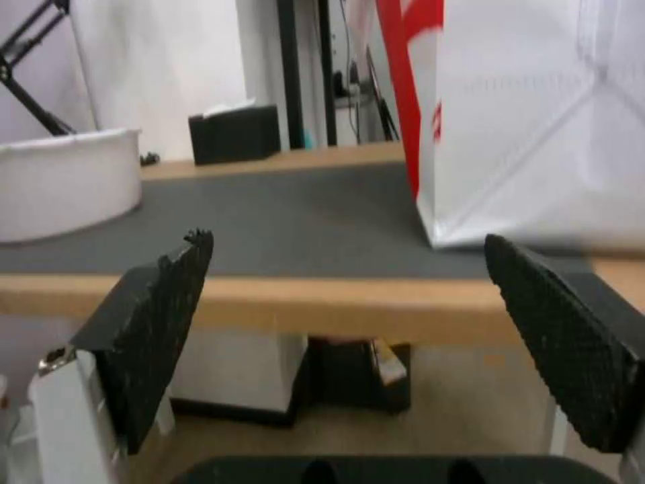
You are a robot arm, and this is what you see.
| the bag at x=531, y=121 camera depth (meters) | 0.220 |
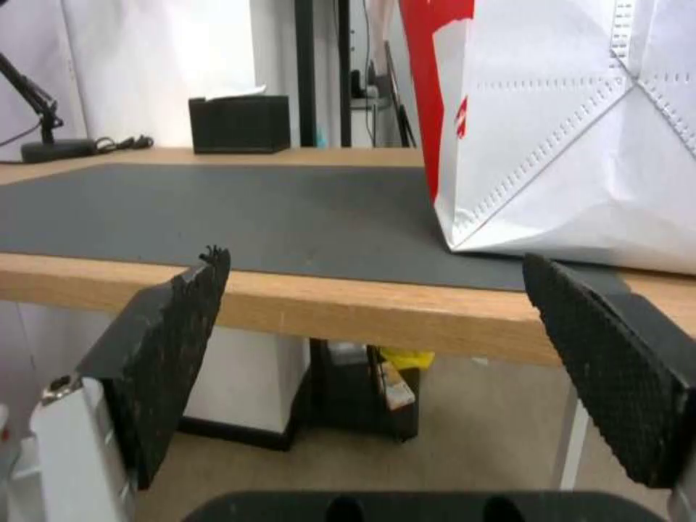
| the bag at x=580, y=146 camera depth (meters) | 0.221 |
